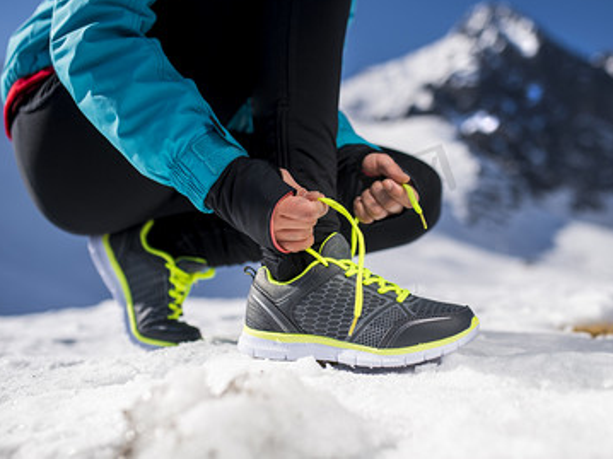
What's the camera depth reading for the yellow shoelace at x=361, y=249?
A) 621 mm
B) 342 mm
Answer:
A
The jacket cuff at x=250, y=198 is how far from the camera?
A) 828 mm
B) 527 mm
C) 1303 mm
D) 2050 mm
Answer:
B
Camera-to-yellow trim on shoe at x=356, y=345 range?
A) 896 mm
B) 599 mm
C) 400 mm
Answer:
B
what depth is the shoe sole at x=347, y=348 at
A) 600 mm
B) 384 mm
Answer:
A
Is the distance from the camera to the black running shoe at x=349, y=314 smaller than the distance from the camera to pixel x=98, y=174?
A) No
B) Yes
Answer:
B
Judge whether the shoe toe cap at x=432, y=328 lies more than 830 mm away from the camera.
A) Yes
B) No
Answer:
B
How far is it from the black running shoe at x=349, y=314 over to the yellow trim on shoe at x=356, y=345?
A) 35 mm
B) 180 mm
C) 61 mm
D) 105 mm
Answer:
A
